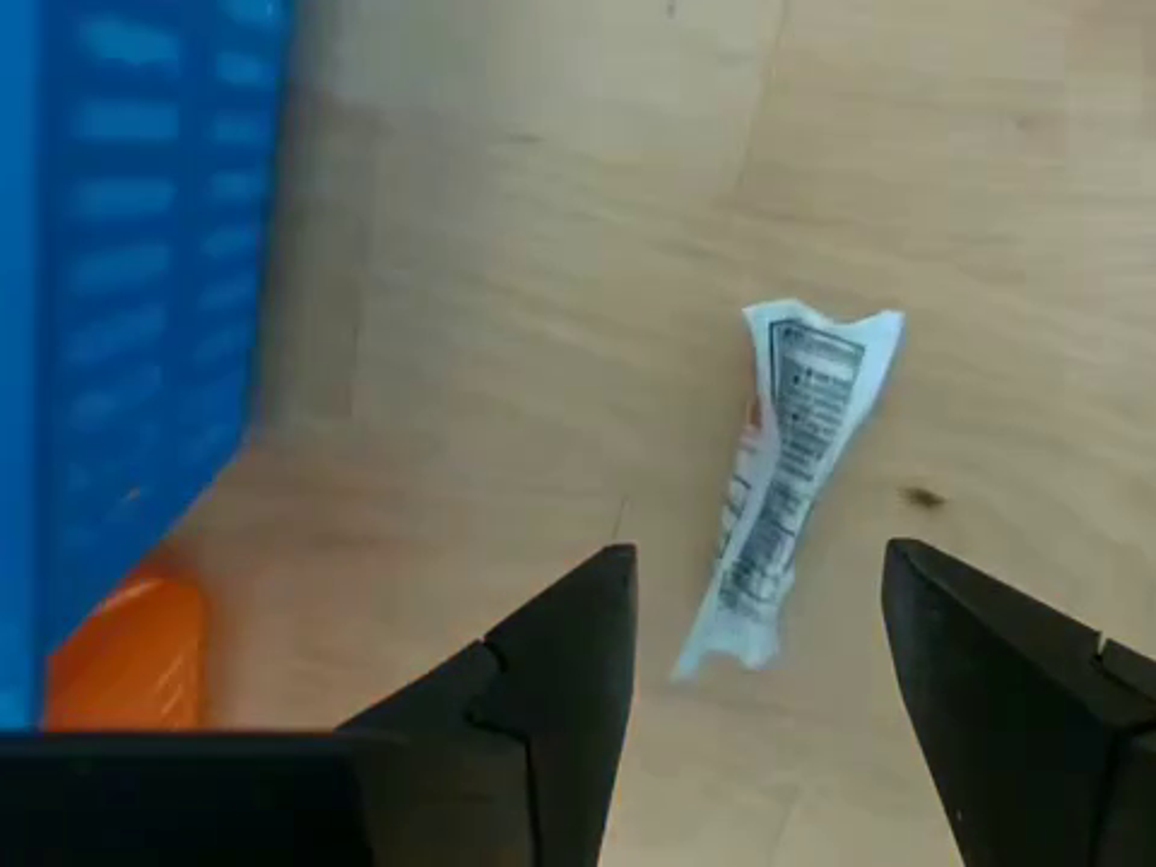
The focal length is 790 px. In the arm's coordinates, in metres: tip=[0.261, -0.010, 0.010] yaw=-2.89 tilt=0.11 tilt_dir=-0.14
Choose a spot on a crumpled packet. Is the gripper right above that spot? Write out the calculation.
Crumpled packet: at (781, 482)
Where the gripper would land: (755, 533)
Offset right in the picture: about 0.003 m
Offset up in the picture: about 0.008 m
Picture right, in the arm's axes = (cos(yaw), sin(yaw)) = (cos(-2.89), sin(-2.89)) = (-0.969, -0.249)
Picture up, in the arm's axes = (-sin(yaw), cos(yaw)) = (0.249, -0.969)
Move = offset right * picture right + offset up * picture up = 0.003 * (-0.969, -0.249) + 0.008 * (0.249, -0.969) = (-0.001, -0.008) m
New position = tip + move = (0.261, -0.010) + (-0.001, -0.008) = (0.260, -0.018) m
Distance to move = sqrt((-0.001)^2 + (-0.008)^2) = 0.008 m
Lined up (within 0.02 m)? 0.008 < 0.02, so yes
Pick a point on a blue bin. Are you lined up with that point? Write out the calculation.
Blue bin: at (75, 314)
Where the gripper would land: (755, 533)
Offset right in the picture: about -0.064 m
Offset up in the picture: about 0.040 m
Picture right, in the arm's axes = (cos(yaw), sin(yaw)) = (cos(-2.89), sin(-2.89)) = (-0.969, -0.249)
Picture up, in the arm's axes = (-sin(yaw), cos(yaw)) = (0.249, -0.969)
Move = offset right * picture right + offset up * picture up = -0.064 * (-0.969, -0.249) + 0.040 * (0.249, -0.969) = (0.072, -0.023) m
New position = tip + move = (0.261, -0.010) + (0.072, -0.023) = (0.333, -0.033) m
Distance to move = sqrt(0.072^2 + (-0.023)^2) = 0.076 m
Lined up (within 0.02 m)? 0.076 >= 0.02, so no
